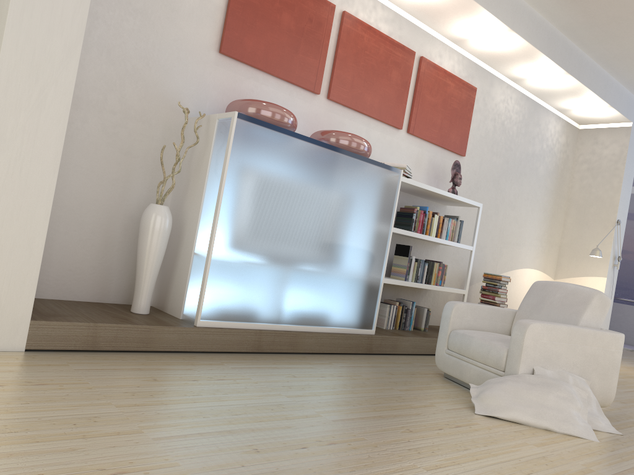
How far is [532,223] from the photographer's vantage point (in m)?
7.41

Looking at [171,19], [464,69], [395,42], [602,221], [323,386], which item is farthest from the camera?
[602,221]

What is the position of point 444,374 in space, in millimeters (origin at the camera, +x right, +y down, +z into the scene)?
(959, 1033, 4137)

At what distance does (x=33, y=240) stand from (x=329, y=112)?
2853 millimetres

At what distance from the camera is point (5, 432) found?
1.82m

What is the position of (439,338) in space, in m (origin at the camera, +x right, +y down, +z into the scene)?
(0.94, 0.78, 4.21)

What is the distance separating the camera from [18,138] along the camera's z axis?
2.70 m

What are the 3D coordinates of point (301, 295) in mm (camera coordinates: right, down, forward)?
(-115, 422, 4007)

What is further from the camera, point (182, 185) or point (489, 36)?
point (489, 36)

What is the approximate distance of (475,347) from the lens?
3.79 metres

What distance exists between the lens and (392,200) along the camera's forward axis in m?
4.55

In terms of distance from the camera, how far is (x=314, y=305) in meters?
4.11

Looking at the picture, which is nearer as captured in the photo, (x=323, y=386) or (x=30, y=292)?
(x=30, y=292)

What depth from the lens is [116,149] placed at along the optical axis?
3.71m

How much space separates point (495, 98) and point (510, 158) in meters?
0.81

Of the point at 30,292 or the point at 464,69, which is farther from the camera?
the point at 464,69

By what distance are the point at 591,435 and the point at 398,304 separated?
2305mm

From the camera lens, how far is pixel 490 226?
675 centimetres

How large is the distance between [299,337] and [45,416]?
7.09ft

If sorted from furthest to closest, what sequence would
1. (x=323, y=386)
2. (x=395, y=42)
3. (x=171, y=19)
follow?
(x=395, y=42)
(x=171, y=19)
(x=323, y=386)

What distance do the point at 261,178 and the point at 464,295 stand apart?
9.82ft

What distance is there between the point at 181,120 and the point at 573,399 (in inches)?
125

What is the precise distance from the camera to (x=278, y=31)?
4.42 meters
